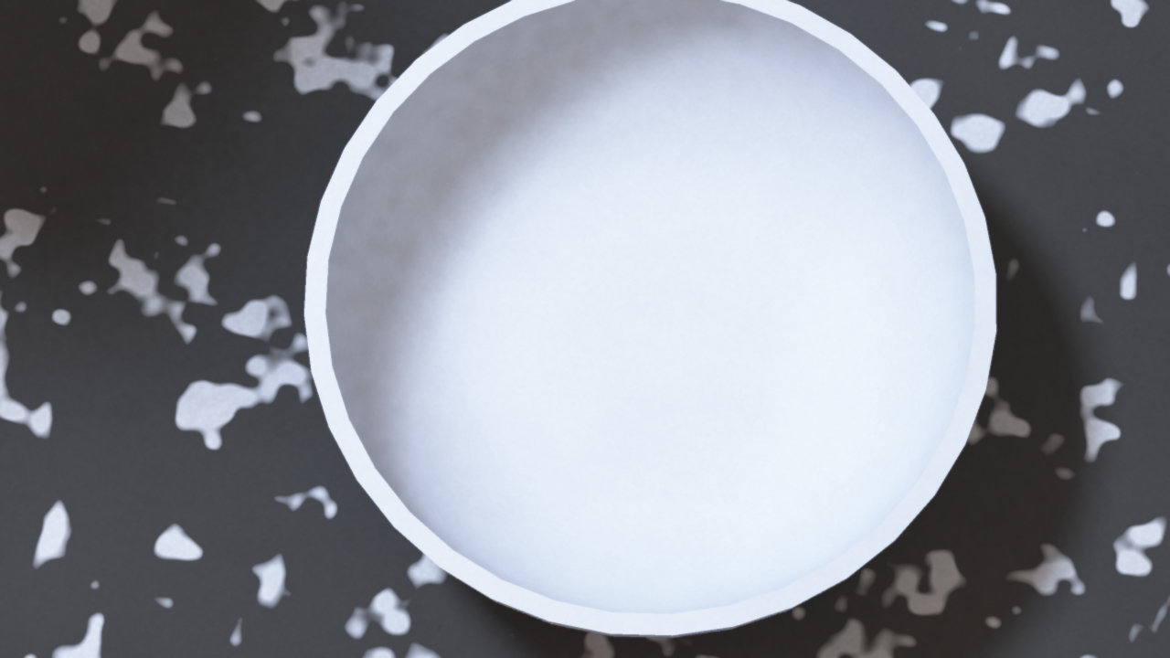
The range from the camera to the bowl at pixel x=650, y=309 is 0.47 meters.
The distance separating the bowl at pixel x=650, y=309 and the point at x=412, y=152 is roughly 0.04 meters.
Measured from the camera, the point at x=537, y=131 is 0.47 meters away.
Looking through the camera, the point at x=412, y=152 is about 0.46 meters away.
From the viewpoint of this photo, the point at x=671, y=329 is 0.47 meters away.
